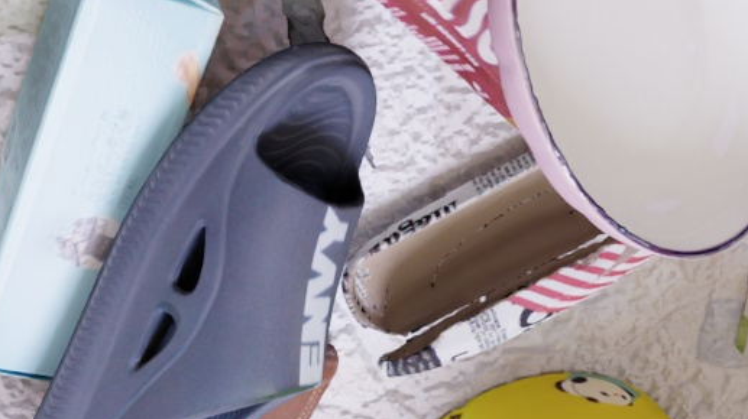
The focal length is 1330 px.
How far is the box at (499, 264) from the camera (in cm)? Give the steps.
Edges: (388, 376), (629, 244)
Physical span: about 13.0 cm
Apparent span = sqrt((629 - 388)^2 + (376 - 244)^2) = 275 px
Depth = focal length * physical span / apparent span = 1330 * 13.0 / 275 = 62.9 cm
